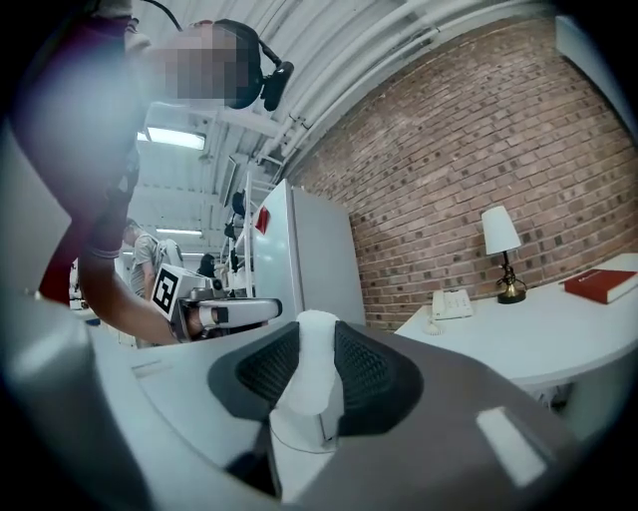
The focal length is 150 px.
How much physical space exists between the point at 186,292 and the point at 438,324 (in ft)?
2.32

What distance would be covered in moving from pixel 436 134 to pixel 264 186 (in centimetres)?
146.2

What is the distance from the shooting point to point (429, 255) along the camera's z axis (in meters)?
0.74

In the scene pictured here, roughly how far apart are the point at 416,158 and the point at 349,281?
0.91 m

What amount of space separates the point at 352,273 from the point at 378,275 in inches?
7.31

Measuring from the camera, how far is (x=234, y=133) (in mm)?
1552

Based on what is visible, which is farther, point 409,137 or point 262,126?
point 262,126

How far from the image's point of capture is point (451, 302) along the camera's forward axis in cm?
49.9

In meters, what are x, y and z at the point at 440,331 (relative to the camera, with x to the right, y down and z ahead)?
(0.400, 0.261, 0.389)

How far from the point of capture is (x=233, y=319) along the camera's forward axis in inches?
6.82

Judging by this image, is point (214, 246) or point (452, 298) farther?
point (214, 246)

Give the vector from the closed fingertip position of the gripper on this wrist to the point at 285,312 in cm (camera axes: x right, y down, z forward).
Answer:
(-15.5, 23.7, 59.0)

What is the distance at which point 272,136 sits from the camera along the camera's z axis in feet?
5.18

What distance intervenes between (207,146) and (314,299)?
2502mm

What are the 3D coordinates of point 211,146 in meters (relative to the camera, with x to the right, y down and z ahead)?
(-1.526, -1.518, 1.625)

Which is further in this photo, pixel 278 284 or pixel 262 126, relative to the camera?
pixel 262 126

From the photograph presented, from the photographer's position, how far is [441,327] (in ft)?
1.35

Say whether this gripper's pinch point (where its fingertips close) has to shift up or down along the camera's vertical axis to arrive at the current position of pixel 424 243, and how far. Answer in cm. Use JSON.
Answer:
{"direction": "up", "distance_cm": 10.9}

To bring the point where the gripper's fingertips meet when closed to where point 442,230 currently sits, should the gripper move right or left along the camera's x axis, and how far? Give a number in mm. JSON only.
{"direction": "right", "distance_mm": 674}

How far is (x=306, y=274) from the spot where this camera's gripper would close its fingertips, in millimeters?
620

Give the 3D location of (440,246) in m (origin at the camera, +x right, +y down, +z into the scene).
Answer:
(0.657, -0.037, 0.696)

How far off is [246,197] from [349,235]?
90.9cm

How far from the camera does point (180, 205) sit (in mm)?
2613

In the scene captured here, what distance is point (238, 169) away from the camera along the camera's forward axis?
6.085 feet

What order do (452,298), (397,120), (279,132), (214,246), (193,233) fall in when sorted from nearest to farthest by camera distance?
1. (452,298)
2. (397,120)
3. (279,132)
4. (193,233)
5. (214,246)

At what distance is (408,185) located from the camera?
83.0 cm

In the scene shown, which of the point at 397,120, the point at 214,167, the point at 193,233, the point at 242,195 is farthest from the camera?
the point at 193,233
